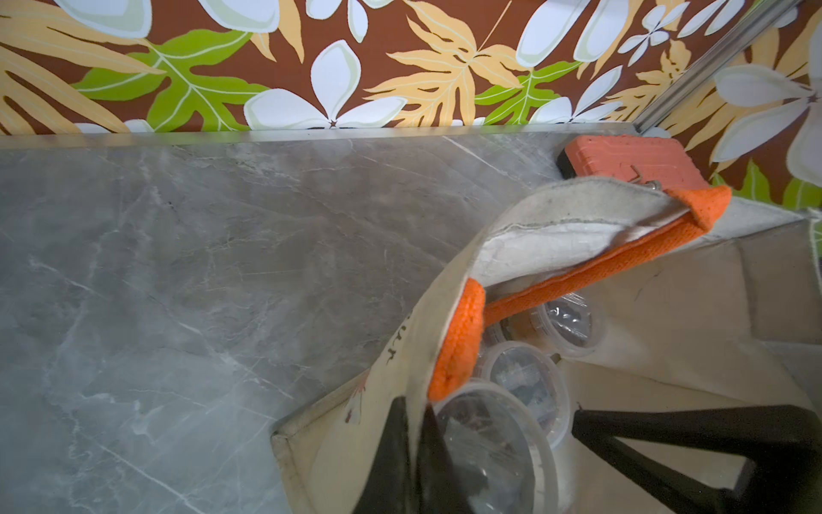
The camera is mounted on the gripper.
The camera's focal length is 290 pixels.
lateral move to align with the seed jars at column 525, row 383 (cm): right 8.4
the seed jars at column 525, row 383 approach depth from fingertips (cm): 8.4
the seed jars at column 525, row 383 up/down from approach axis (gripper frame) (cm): down 8.5
